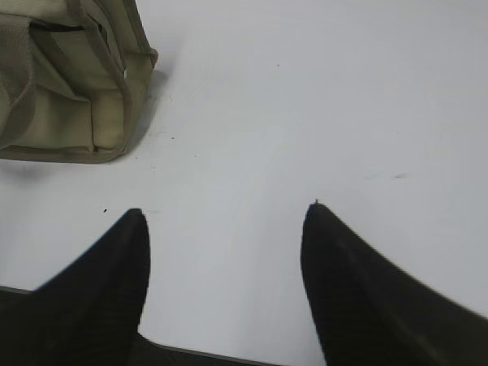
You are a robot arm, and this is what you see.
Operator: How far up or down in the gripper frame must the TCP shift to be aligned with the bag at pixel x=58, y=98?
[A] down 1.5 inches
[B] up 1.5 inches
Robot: [A] down 1.5 inches
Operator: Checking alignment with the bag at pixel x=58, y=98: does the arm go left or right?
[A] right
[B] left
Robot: [B] left
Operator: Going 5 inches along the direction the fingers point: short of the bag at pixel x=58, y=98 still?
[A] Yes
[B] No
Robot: [A] Yes
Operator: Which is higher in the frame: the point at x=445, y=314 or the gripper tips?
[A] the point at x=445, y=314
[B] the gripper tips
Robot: [B] the gripper tips
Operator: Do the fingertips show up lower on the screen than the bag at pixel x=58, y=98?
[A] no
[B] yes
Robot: [B] yes
